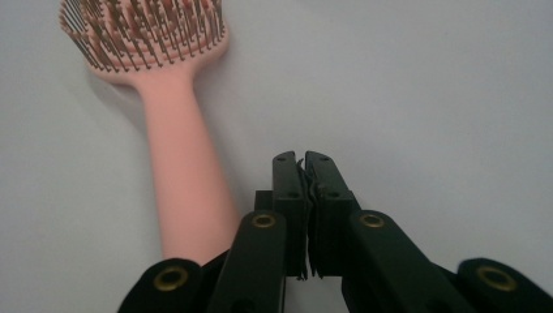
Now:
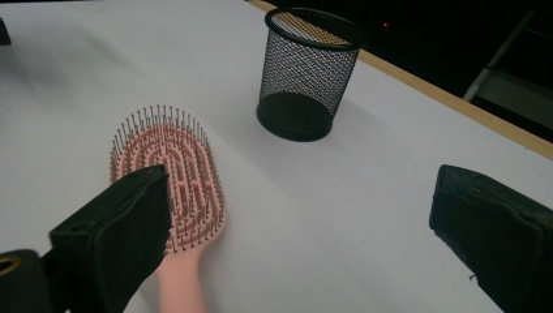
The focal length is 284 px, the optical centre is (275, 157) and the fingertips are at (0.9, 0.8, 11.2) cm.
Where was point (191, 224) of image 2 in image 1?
[180, 38]
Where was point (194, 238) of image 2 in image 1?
[186, 51]
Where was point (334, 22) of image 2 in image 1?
out of view
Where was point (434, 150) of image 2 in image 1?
out of view
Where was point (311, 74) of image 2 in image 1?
out of view
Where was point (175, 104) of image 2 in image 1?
out of view
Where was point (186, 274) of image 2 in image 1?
[176, 89]
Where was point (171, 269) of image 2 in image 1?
[156, 84]
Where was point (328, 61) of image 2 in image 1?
out of view
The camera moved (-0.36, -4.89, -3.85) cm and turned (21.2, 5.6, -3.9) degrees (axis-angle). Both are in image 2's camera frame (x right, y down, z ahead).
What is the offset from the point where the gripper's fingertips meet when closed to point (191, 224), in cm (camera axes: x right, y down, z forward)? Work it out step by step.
Same point in image 1: (180, 38)
Lens distortion: small
With the camera's turn undone = (180, 38) rotated by (-21.2, -5.6, 3.9) degrees = (162, 141)
Parallax in y = 141 − 224 = -83 px
Pixels from centre = 141 − 157 = -16 px
Depth = (focal length × move down − pixels from centre × move ahead) ÷ parallax = (284 × (-4.89) − (-16) × (-3.85)) ÷ (-83) = (-1388.76 − 61.6) ÷ (-83) = -1450.36 ÷ (-83) = 17.5 cm
Right of the camera = (x − centre x) × depth ÷ focal length = (191 − 275) × 17.5 ÷ 284 = -5.2 cm
Down from the camera = (y − centre y) × depth ÷ focal length = (224 − 157) × 17.5 ÷ 284 = 4.1 cm
From the fingertips = (right, down, depth) − fingertips = (-5.2, 4.1, 17.5) − (0.9, 0.8, 11.2) = (-6.1, 3.3, 6.3) cm
Between the fingers? no
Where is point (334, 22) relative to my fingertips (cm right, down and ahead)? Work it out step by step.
Same point in image 1: out of view, so can't triangulate
Depth by eye ≈ 26.6 cm
Right of the camera = (x − centre x) × depth ÷ focal length = (334 − 275) × 26.6 ÷ 284 = 5.5 cm
Down from the camera = (y − centre y) × depth ÷ focal length = (22 − 157) × 26.6 ÷ 284 = -12.6 cm
From the fingertips = (right, down, depth) − fingertips = (5.5, -12.6, 26.6) − (0.9, 0.8, 11.2) = (4.6, -13.4, 15.4) cm
Between the fingers? no
